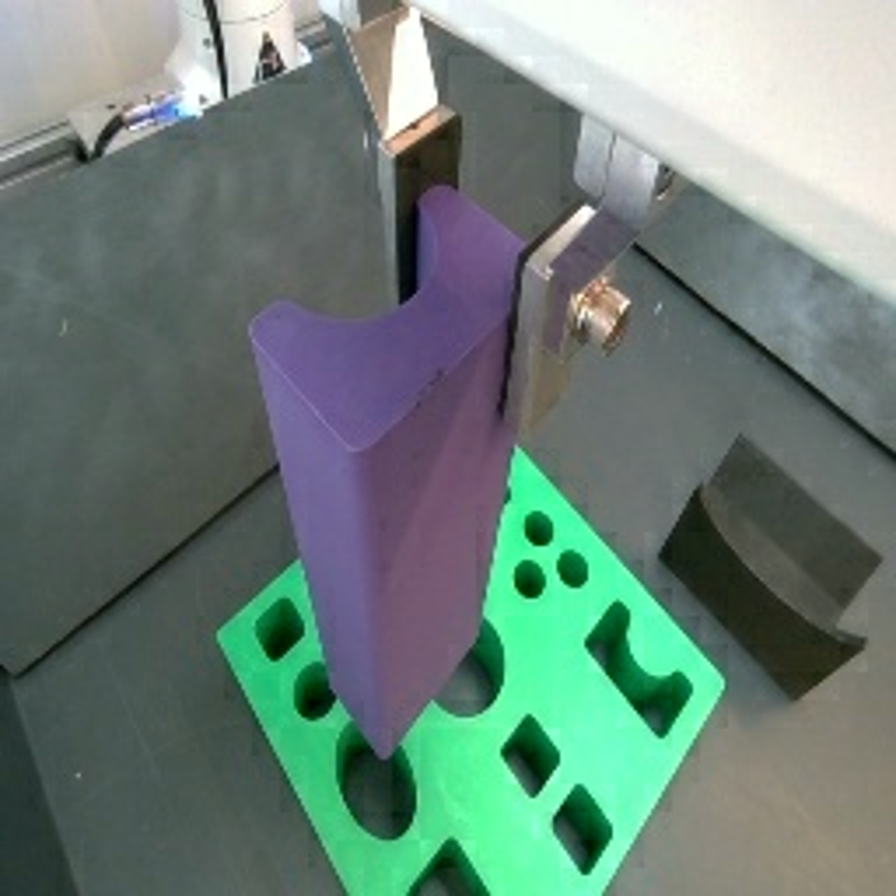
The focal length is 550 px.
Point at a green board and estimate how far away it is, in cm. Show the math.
Pixel: (586, 701)
Opposite edges: (303, 800), (666, 618)
Apparent size = √((666 − 303)² + (800 − 618)²) = 406 px
True size ≈ 24.0 cm
Depth = focal length × true size ÷ apparent size = 550 × 24.0 ÷ 406 = 32.5 cm
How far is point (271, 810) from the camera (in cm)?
34.2
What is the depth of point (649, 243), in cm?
61.4
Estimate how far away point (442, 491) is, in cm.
15.3
